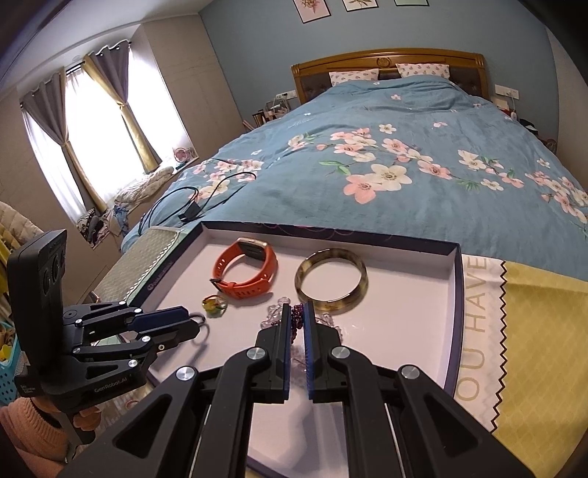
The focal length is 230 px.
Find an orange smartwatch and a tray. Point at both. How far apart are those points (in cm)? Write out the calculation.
Orange smartwatch: pixel (256, 249), depth ≈ 22.4 cm
Tray: pixel (409, 317), depth ≈ 14.8 cm
Offset across the image ≈ 13.4 cm
Depth offset = 22.4 - 14.8 = 7.6 cm
Total distance = √(offset across the image² + depth offset²) = √(13.4² + 7.6²) = 15.4 cm
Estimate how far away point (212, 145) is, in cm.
224.9
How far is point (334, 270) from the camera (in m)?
0.20
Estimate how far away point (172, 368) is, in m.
0.17
